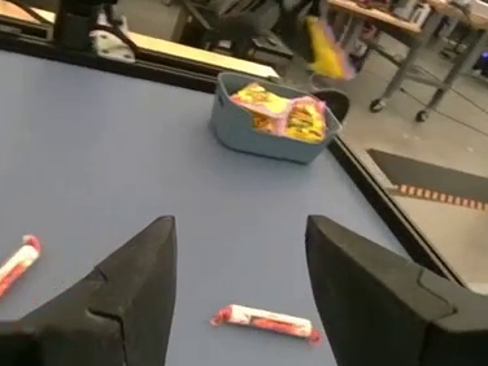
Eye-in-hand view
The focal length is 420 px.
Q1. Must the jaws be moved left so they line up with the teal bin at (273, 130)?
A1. Nope.

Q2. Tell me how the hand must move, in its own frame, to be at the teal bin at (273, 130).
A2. Right 7.3 cm, then down 8.7 cm, then forward 38.1 cm.

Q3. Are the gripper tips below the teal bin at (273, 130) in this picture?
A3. Yep.

